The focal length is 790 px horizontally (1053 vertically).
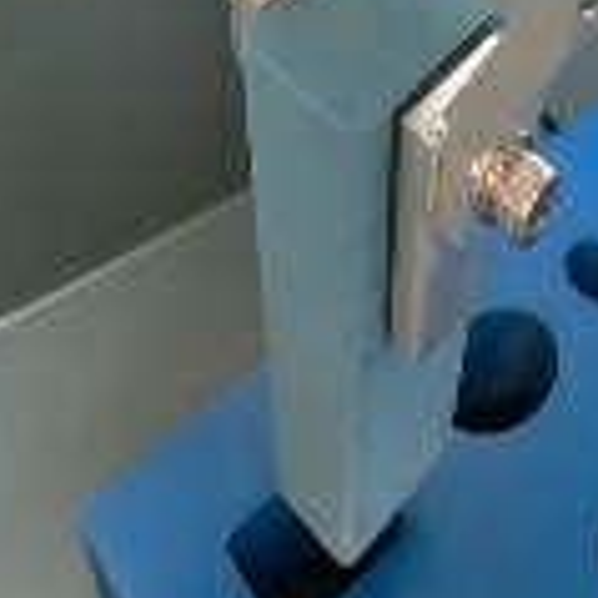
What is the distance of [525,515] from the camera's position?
0.21 metres

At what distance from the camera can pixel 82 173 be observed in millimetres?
307

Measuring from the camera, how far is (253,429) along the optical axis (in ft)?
0.74

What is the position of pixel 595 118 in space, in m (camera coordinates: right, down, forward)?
(0.114, -0.052, 0.304)

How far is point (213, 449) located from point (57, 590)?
0.07 m

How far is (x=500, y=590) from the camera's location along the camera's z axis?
0.663 ft

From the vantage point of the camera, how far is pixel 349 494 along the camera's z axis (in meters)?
0.17

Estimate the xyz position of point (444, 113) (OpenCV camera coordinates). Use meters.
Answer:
(0.021, -0.020, 0.115)

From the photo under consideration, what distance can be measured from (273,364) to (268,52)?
0.06 m

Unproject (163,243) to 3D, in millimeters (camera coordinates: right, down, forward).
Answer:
(-56, -17, 332)

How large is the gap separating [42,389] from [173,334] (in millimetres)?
51

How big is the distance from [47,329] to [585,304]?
0.650ft

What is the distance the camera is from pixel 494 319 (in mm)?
255

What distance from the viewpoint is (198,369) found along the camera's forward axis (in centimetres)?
29.9

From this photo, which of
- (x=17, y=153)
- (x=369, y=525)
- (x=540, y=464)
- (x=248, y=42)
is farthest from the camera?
(x=17, y=153)

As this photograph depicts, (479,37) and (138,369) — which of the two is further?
(138,369)

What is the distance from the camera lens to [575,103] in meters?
0.37

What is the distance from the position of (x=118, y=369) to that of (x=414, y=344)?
18.0cm

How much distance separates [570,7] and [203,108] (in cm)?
24.3

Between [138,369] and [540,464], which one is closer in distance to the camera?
[540,464]

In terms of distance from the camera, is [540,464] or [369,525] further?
[540,464]

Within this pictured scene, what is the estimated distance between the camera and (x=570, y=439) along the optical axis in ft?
0.75

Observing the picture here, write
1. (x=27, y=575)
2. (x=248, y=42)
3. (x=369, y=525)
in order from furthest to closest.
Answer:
(x=27, y=575) > (x=369, y=525) > (x=248, y=42)
